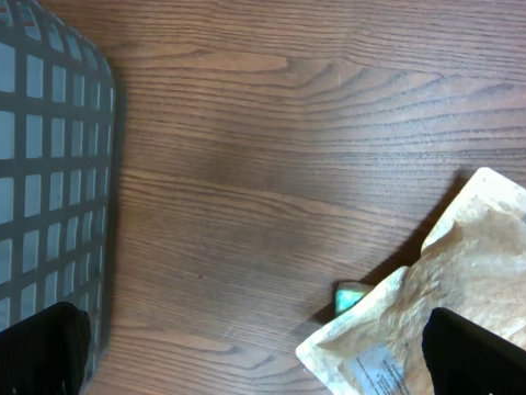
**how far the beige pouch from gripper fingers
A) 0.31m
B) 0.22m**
B

